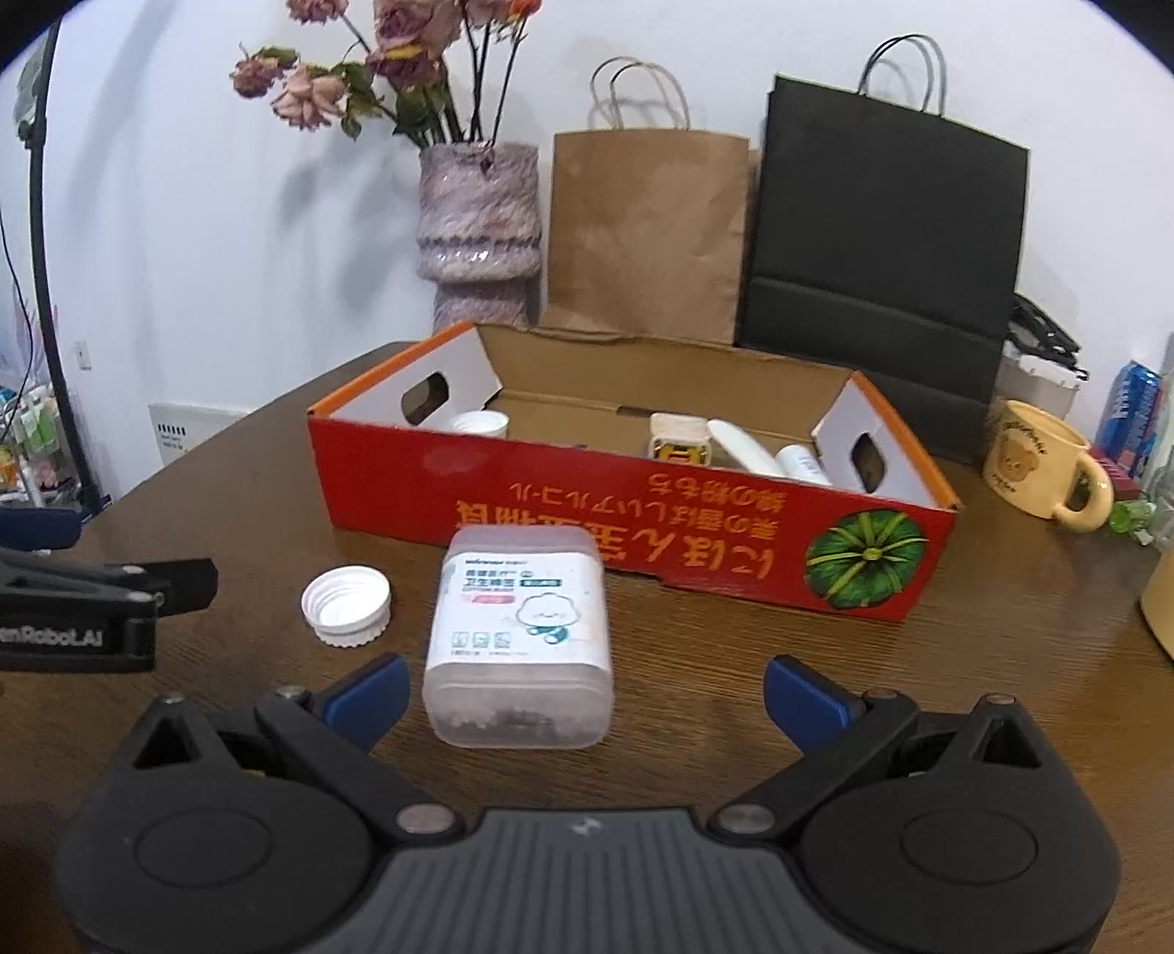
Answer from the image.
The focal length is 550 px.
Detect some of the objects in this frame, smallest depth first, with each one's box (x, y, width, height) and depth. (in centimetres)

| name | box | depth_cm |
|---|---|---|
| clear plastic container | [423, 525, 190, 224] | 17.0 |
| white bottle cap | [302, 566, 89, 82] | 22.5 |
| yellow mug | [983, 401, 131, 131] | 35.1 |
| black paper bag | [737, 77, 291, 383] | 37.6 |
| white bottle cap | [449, 410, 60, 28] | 38.4 |
| red cardboard box | [309, 323, 649, 297] | 38.6 |
| textured ceramic vase | [418, 144, 124, 186] | 46.6 |
| brown paper bag | [541, 128, 209, 215] | 47.5 |

